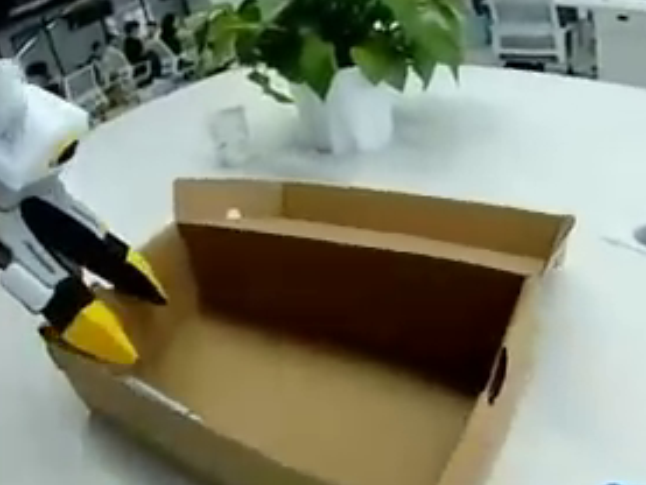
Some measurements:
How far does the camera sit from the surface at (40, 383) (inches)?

15.2 in or so.

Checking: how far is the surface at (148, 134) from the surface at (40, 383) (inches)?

Somewhere around 35.6 in.

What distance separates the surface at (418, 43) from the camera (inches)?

24.1 in from the camera.

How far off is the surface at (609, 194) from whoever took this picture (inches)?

The depth is 19.1 in.

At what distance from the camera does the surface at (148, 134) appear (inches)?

Somewhere near 46.2 in.

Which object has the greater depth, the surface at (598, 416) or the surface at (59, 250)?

the surface at (59, 250)

